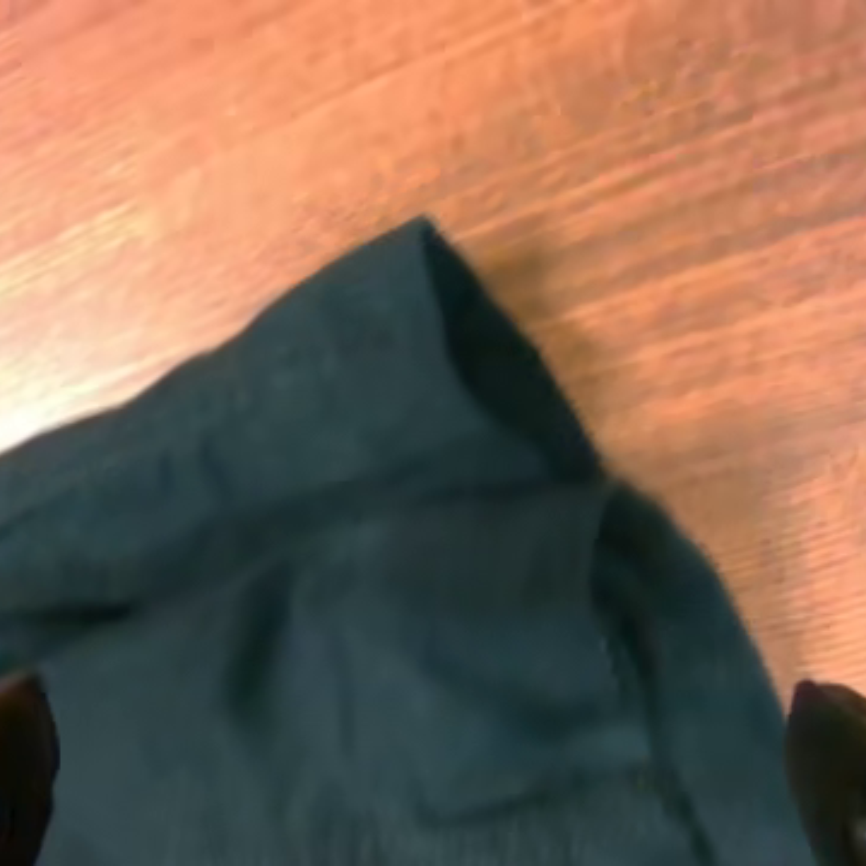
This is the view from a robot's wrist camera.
The left/right gap between the gripper fingers and the dark garment at [383, 641] measures 1.3 centimeters to the left.
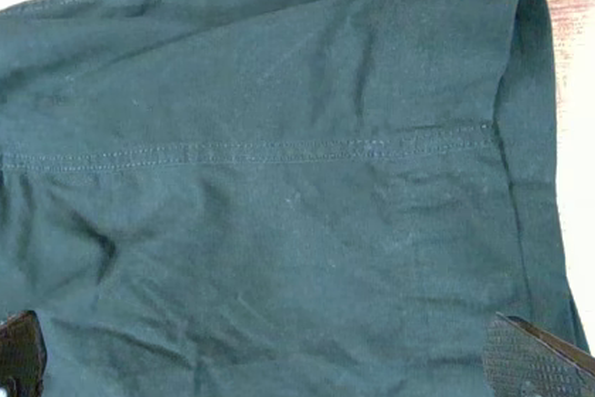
The left/right gap between the gripper fingers and the dark garment at [211, 159] measures 3.5 centimeters to the left.
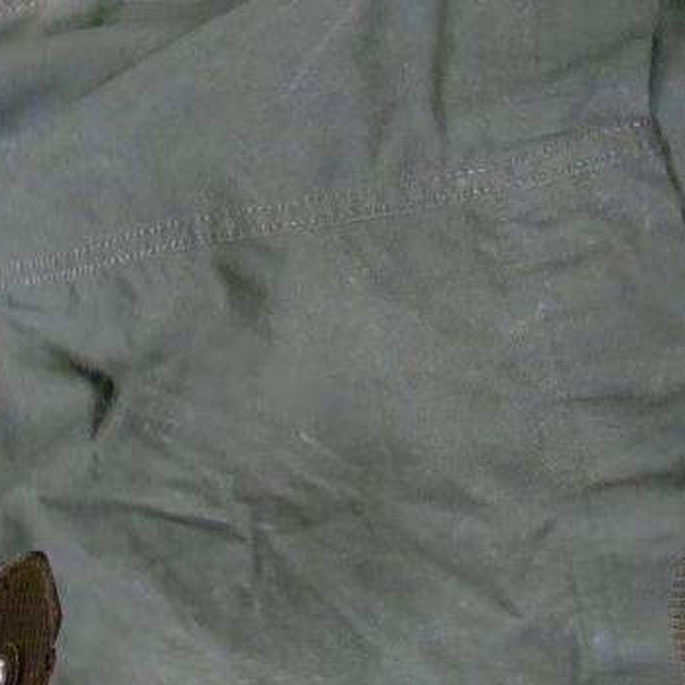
The left/right gap between the gripper fingers and the dark garment at [262, 308] measures 4.2 centimeters to the left.
